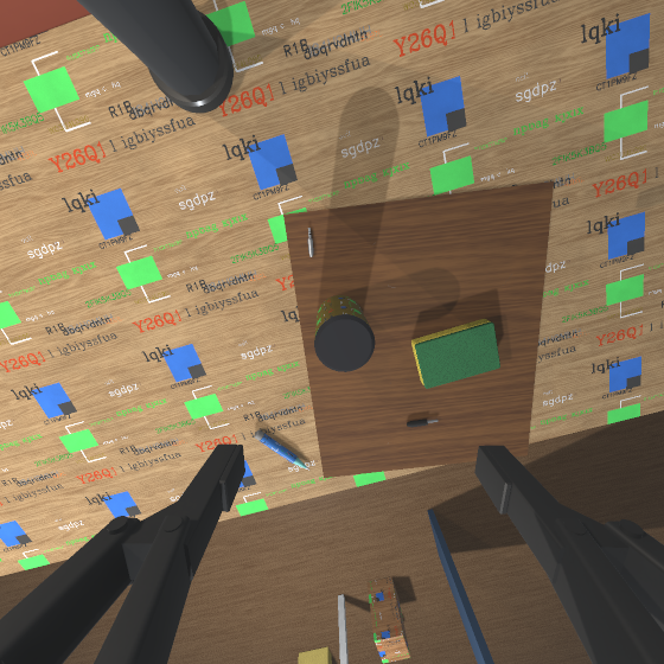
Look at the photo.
### For this image, determine the depth of the plug @ (x=310, y=243). (Unit: cm) A rough figure will do. Reply in plain English.
40 centimetres from the camera.

### How far back from the lens is the sponge @ (x=457, y=353)? (Unit: cm) A rough figure will do. Reply in plain English.
Estimated at 43 centimetres.

### Estimate depth: the can @ (x=343, y=334). (Unit: cm) A rough figure will do. Reply in plain English.
Roughly 32 centimetres.

### What's the camera's distance to the marker @ (x=279, y=448)? (Unit: cm) A rough figure will do. Reply in plain English.
I'd say 49 centimetres.

### whether point (x=97, y=522) is farther from the viewer than point (x=474, y=262)
Yes.

### What's nearer the camera in this picture, point (x=59, y=215) or point (x=38, y=510)? Reply in plain English.
point (x=59, y=215)

### Say whether point (x=658, y=368) is located less than 100 centimetres from the camera that shot this.
Yes.

### Depth estimate for point (x=241, y=491), please. (Unit: cm) A rough figure will do. Reply in plain English.
Maybe 53 centimetres.

